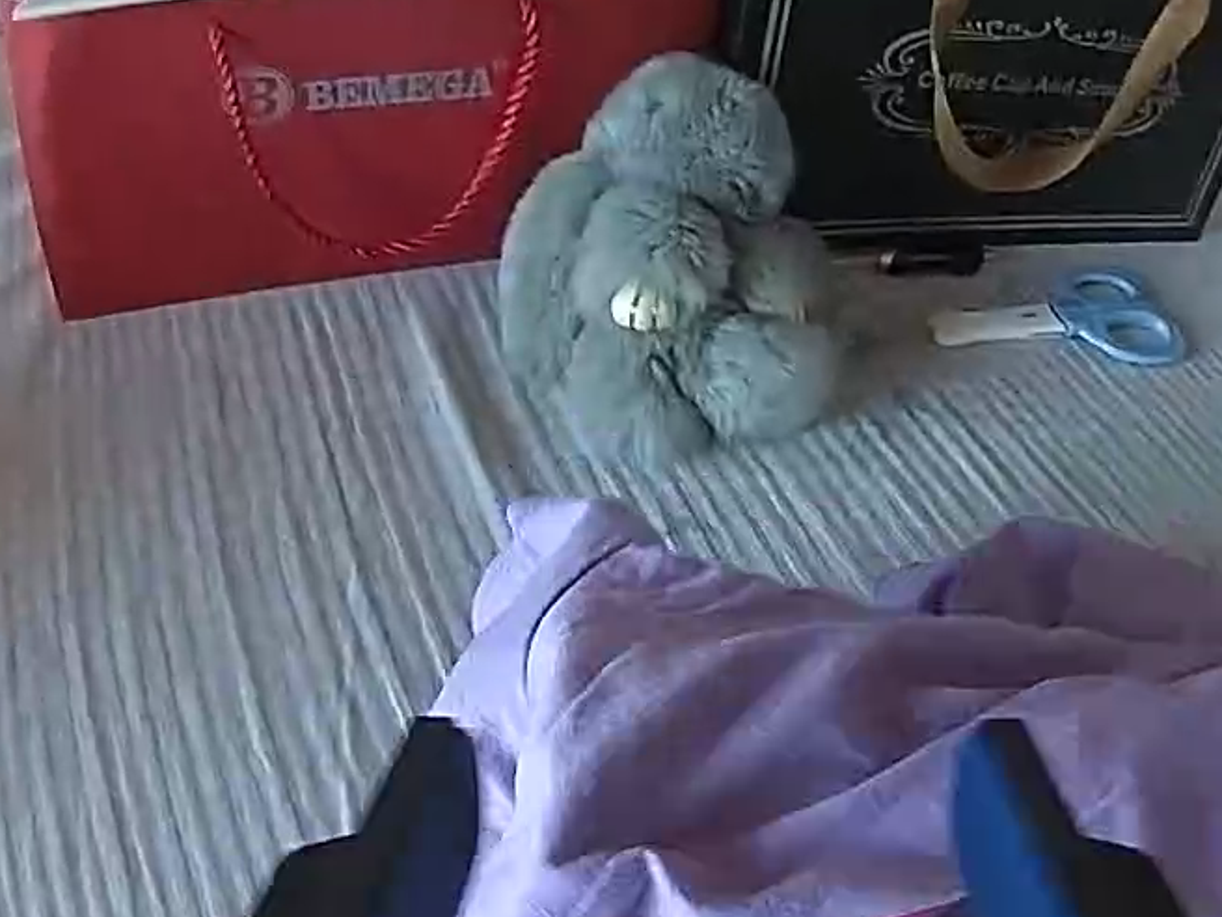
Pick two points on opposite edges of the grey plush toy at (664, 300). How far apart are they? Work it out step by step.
Real size ≈ 13.4 cm
Endpoints: (604, 97), (709, 449)
Apparent size = √((709 - 604)² + (449 - 97)²) = 367 px
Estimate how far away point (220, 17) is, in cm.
33.7
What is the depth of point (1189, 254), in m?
0.565
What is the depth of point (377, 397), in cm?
40.8
